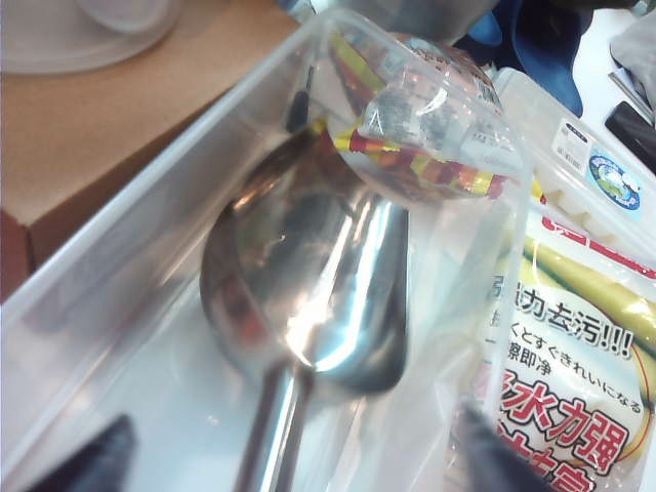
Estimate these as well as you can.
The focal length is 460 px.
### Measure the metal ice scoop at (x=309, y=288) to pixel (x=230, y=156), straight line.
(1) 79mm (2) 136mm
1

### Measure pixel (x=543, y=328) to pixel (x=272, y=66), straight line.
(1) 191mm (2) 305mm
1

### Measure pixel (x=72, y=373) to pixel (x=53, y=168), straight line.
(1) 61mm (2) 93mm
2

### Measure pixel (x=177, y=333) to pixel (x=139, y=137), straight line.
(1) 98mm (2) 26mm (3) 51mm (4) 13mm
1

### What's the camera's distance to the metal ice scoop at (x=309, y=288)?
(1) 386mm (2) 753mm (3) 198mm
3

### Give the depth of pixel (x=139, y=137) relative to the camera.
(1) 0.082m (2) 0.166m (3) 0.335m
2

